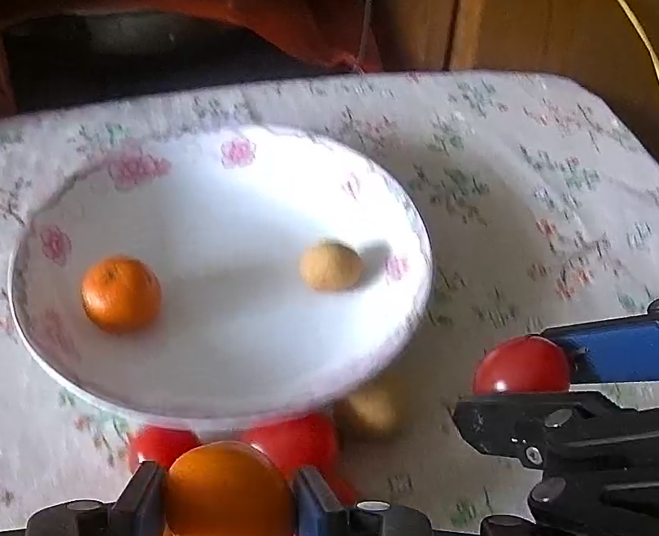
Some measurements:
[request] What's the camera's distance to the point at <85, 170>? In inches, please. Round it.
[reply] Somewhere near 11 in.
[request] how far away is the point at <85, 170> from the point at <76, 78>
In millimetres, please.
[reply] Approximately 206 mm.
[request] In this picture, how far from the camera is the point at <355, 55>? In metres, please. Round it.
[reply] About 0.48 m from the camera.
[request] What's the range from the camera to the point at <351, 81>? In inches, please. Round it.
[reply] About 16 in from the camera.
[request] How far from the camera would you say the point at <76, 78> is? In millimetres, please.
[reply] Roughly 435 mm from the viewpoint.
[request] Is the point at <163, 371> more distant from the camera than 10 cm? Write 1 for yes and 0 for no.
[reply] 1
